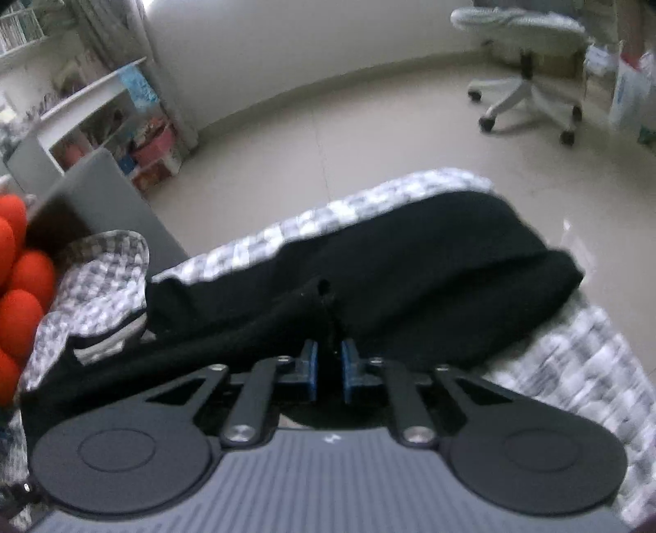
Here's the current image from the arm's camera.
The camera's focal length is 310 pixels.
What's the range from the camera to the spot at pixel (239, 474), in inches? approximately 1.7 in
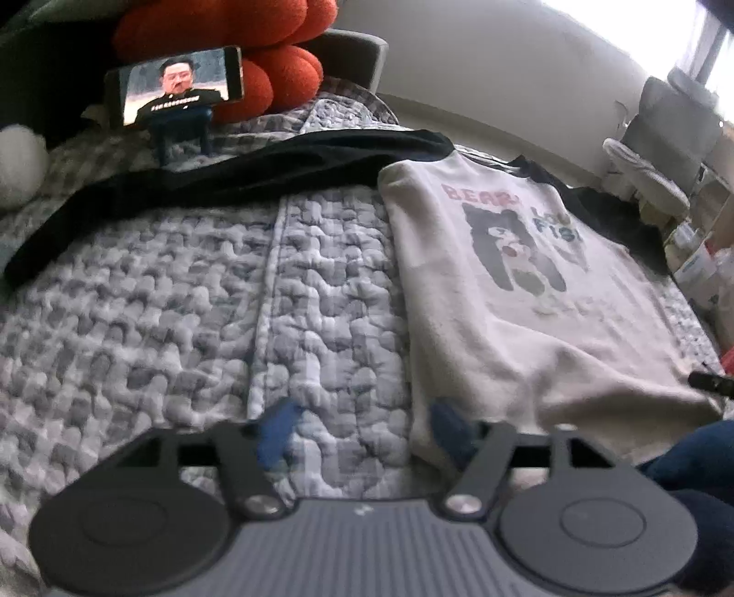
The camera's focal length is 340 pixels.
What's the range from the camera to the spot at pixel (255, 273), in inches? approximately 9.1 in
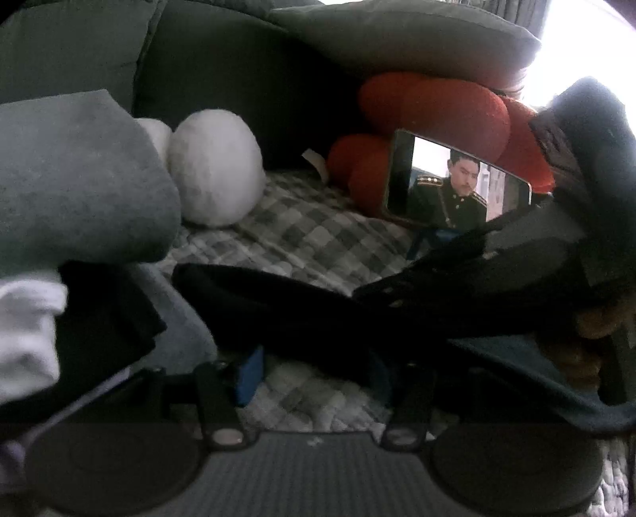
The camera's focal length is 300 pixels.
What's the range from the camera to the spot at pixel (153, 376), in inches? approximately 3.4 in
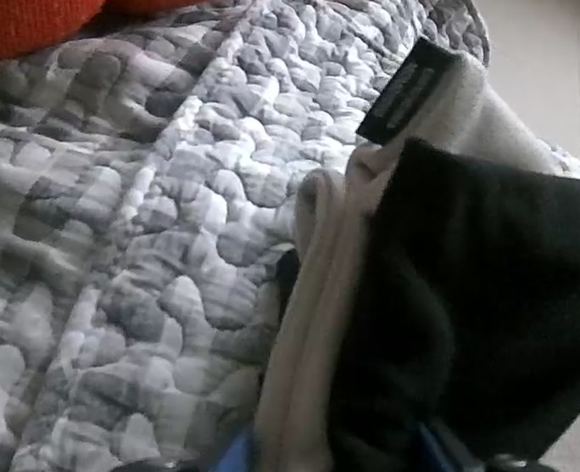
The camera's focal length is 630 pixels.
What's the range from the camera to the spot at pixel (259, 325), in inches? approximately 7.8 in
